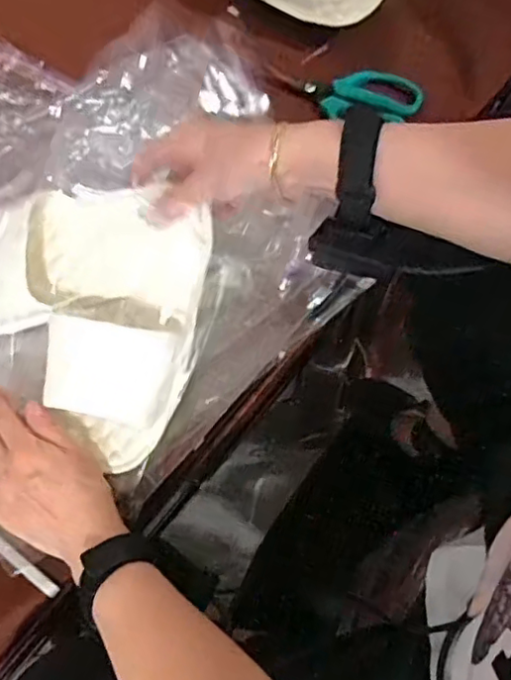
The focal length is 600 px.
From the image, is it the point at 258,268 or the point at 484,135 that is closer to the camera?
the point at 484,135

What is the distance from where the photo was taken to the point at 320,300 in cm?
53.3

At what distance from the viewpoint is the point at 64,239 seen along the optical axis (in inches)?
19.93

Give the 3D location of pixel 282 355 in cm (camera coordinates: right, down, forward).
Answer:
(2.5, 2.4, 54.2)

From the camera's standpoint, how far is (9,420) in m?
0.461

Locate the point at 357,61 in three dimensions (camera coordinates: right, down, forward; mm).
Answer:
(99, -252, 641)

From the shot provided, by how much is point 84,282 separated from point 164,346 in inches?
3.96

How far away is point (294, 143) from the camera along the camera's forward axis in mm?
437

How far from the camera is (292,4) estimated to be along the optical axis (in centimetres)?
64.8

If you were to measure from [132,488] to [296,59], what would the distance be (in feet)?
1.483

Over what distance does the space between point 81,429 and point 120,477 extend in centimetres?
4.9

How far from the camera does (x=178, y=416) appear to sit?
0.487 meters

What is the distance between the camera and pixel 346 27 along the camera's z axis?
0.639 metres

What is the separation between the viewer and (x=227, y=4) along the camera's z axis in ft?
2.289

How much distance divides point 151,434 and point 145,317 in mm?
98

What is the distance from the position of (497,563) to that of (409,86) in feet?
1.509

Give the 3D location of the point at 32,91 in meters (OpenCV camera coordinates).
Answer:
(-0.212, -0.220, 0.628)

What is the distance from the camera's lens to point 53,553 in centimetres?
42.9

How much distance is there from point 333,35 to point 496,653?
0.574 m
